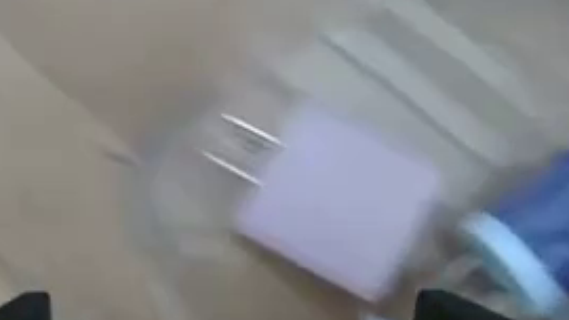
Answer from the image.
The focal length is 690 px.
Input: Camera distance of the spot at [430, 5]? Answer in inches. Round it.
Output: approx. 9 inches
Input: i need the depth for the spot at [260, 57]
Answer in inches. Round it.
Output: approx. 8 inches
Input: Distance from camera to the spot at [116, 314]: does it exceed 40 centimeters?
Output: no
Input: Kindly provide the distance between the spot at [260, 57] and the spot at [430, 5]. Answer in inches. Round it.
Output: approx. 2 inches
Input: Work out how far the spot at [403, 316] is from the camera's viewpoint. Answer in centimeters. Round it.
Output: approx. 21 centimeters
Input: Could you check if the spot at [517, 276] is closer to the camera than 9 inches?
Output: yes
